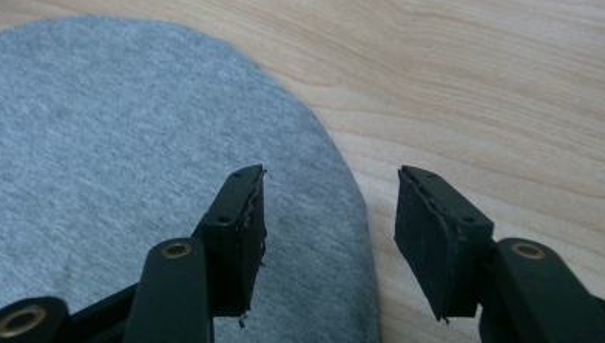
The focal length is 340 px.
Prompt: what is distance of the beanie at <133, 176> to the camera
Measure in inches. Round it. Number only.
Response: 5

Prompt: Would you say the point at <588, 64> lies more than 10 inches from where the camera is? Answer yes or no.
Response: No.

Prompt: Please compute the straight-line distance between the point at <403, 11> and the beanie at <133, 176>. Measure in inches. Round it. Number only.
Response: 5

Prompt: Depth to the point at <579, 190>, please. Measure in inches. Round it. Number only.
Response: 5

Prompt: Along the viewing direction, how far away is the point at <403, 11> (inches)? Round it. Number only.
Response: 6

